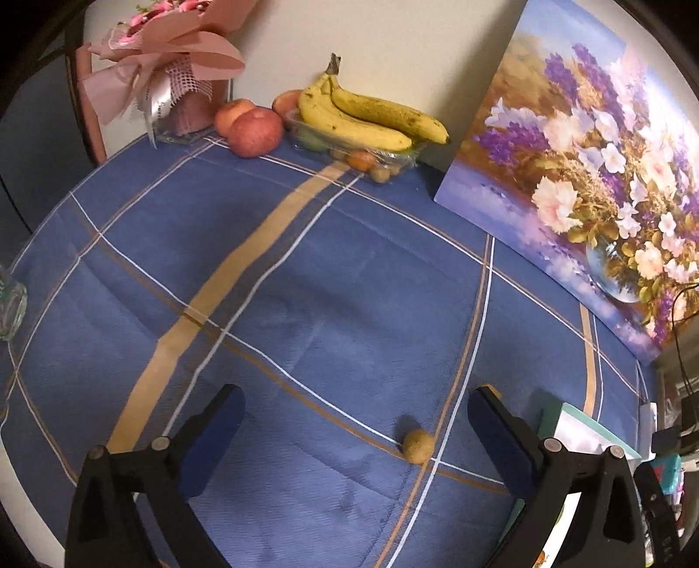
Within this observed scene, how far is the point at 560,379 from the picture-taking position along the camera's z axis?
23.9cm

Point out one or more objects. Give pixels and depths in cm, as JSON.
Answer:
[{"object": "small tan round fruit", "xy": [418, 446], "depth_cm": 17.1}]

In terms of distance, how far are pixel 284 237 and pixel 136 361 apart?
18.3 cm

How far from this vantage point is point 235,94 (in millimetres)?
358

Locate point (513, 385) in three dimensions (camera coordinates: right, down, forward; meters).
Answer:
(0.161, 0.079, 0.228)

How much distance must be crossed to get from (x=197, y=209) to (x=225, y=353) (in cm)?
17.5

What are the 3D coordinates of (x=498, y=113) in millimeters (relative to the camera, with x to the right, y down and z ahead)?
(172, -231, 222)

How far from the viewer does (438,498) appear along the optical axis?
0.17 metres

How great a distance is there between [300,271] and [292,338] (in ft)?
0.21

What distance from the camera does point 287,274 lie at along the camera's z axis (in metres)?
0.23

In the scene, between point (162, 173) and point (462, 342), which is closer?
point (462, 342)

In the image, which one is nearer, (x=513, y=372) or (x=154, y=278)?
(x=154, y=278)

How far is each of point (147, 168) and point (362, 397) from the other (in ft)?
1.41

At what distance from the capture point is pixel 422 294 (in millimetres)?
254

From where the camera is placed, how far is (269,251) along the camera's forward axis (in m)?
0.24

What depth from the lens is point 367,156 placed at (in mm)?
309

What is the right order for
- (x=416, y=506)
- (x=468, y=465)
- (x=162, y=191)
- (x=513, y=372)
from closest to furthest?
1. (x=416, y=506)
2. (x=468, y=465)
3. (x=513, y=372)
4. (x=162, y=191)

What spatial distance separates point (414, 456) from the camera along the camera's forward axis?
6.70 inches
